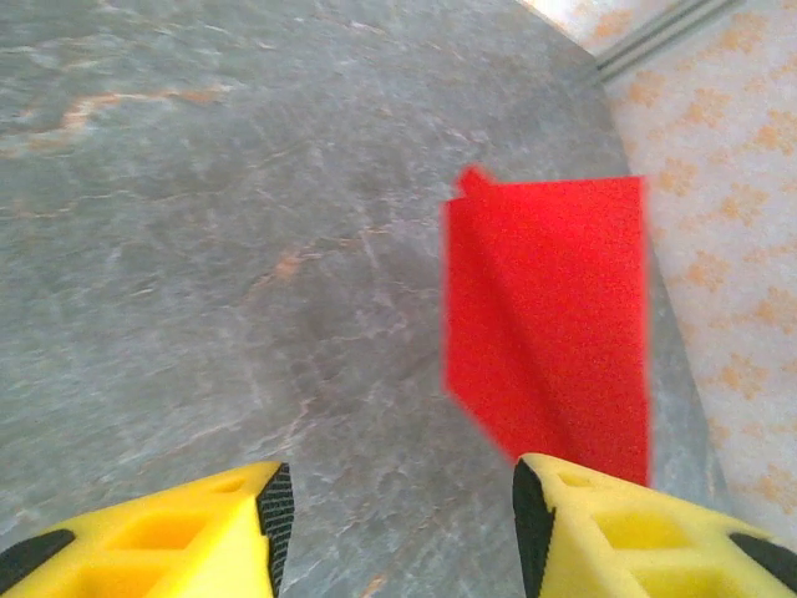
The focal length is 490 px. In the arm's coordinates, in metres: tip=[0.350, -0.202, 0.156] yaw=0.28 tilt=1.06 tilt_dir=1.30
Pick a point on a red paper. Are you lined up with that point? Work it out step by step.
Red paper: pixel (548, 312)
Where the gripper would land if it went straight down: (154, 492)
Gap right in the picture ≈ 0.119 m
Gap up in the picture ≈ 0.072 m
Picture right, in the arm's axes = (cos(yaw), sin(yaw)) = (cos(0.28), sin(0.28)) = (0.961, 0.276)
Picture up, in the arm's axes = (-sin(yaw), cos(yaw)) = (-0.276, 0.961)
Move = gap right × picture right + gap up × picture up = 0.119 × (0.961, 0.276) + 0.072 × (-0.276, 0.961) = (0.094, 0.102) m
New position = tip + move = (0.350, -0.202) + (0.094, 0.102) = (0.444, -0.100) m
Length of the move = √(0.094² + 0.102²) = 0.139 m
Lined up (within 0.02 m)? 0.139 ≥ 0.02, so no
